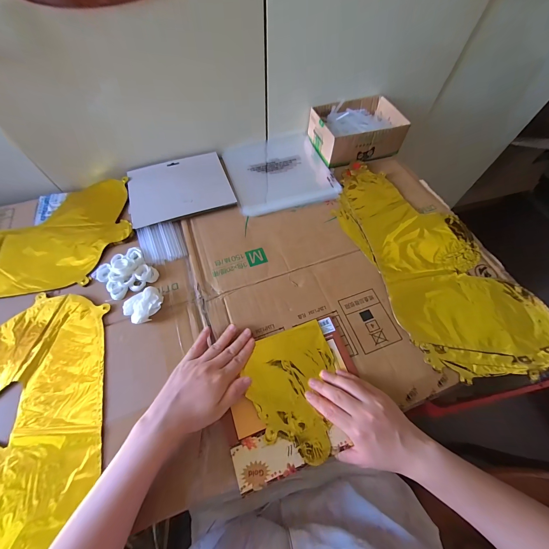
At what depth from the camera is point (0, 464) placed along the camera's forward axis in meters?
0.292

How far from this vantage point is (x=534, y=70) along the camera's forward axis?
82.0 centimetres

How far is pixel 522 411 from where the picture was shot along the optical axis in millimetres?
1281

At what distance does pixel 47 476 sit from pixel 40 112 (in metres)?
0.556

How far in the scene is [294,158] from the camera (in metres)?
0.572

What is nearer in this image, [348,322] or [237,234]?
[348,322]

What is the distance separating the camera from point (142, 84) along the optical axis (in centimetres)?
54.7

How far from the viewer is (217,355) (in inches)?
13.38

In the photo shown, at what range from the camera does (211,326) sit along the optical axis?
0.383m

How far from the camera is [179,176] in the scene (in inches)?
20.65

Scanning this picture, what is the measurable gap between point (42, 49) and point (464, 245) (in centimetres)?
80.5

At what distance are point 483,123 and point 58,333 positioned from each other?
1508 millimetres

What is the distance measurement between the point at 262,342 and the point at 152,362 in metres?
0.158

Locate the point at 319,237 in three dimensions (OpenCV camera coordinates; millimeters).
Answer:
(84, -69, 467)

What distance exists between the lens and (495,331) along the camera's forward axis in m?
0.388

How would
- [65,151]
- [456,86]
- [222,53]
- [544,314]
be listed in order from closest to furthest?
[544,314], [65,151], [222,53], [456,86]

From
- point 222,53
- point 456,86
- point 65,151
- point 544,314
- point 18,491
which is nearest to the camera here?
point 18,491

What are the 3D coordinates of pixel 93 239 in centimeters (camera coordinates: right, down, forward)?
(-33.5, -6.4, 46.0)

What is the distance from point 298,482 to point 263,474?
6.60 inches

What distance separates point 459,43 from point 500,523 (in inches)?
33.55

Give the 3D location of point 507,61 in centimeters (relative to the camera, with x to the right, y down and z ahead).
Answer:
(81.4, -74.2, 86.8)

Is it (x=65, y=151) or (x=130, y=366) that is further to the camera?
(x=65, y=151)

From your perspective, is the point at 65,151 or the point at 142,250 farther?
the point at 65,151
